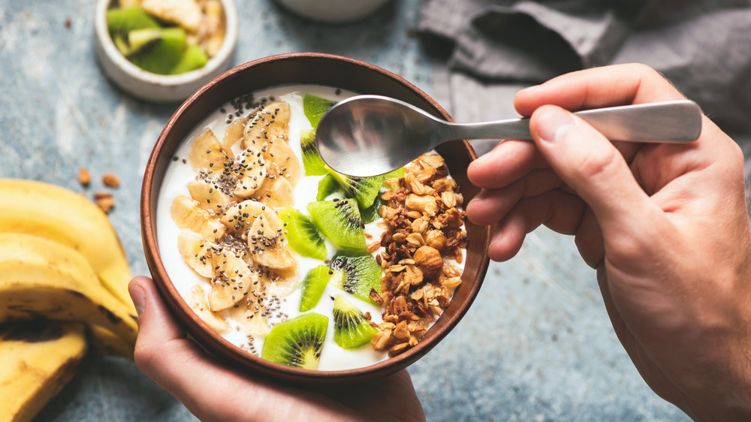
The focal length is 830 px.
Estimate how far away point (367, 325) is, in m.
0.35
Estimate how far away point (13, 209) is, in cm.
39.9
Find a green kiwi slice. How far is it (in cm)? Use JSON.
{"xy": [297, 341], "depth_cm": 34.8}
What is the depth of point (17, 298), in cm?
38.4
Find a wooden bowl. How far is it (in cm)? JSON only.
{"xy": [315, 76], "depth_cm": 38.8}
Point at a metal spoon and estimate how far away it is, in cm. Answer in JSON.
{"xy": [420, 131], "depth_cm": 34.9}
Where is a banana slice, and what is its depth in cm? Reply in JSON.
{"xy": [230, 280], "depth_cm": 34.9}
